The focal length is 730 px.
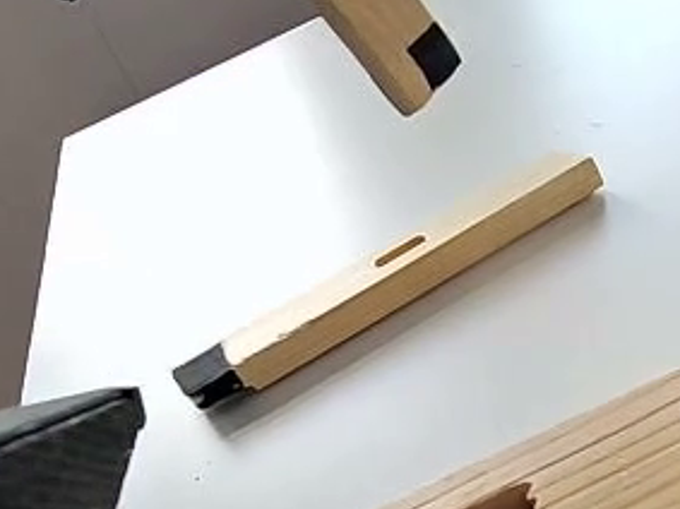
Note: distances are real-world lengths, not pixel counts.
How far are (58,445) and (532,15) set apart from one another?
0.585 meters

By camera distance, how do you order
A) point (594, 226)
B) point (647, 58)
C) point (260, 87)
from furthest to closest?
point (260, 87) > point (647, 58) > point (594, 226)

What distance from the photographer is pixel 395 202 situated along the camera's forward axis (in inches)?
17.76

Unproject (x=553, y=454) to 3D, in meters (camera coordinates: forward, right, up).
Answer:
(0.226, 0.070, -0.065)

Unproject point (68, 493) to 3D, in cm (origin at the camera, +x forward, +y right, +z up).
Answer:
(8.5, -3.1, -2.7)

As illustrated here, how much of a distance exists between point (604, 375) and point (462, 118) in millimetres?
268

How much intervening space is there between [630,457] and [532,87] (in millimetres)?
336

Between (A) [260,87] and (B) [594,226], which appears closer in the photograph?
(B) [594,226]

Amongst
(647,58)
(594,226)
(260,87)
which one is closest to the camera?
(594,226)

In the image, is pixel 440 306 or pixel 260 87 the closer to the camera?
pixel 440 306

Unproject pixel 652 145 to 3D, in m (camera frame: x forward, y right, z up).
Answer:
(0.387, 0.168, 0.059)

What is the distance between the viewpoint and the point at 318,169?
0.533 metres

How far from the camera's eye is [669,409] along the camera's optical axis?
22.0cm

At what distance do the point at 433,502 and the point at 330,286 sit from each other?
0.521 ft

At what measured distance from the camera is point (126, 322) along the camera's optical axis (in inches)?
18.35

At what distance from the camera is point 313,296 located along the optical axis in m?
0.371

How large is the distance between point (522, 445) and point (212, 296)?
25.8cm

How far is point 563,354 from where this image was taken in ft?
0.960

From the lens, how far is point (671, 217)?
1.094 ft

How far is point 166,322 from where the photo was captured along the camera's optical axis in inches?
17.55

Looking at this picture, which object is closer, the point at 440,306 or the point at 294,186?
the point at 440,306

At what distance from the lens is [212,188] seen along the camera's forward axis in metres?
0.584

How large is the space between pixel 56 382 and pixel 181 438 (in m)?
0.125
